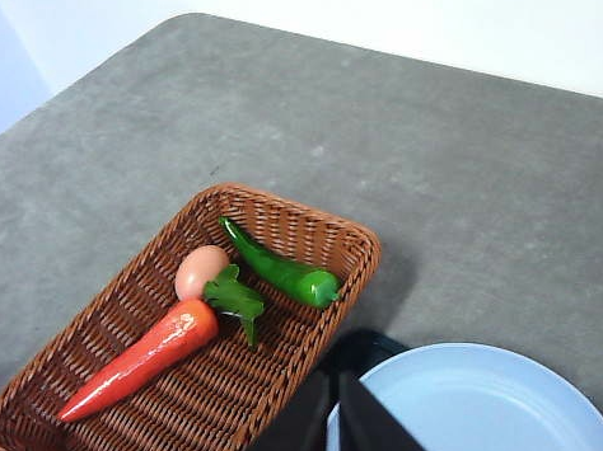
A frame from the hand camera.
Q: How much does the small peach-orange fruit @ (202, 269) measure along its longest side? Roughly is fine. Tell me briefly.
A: around 55 mm
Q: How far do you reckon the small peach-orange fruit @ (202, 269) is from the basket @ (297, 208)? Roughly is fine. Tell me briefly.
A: About 97 mm.
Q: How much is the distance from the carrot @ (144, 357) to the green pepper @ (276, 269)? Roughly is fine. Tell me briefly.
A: The distance is about 125 mm.
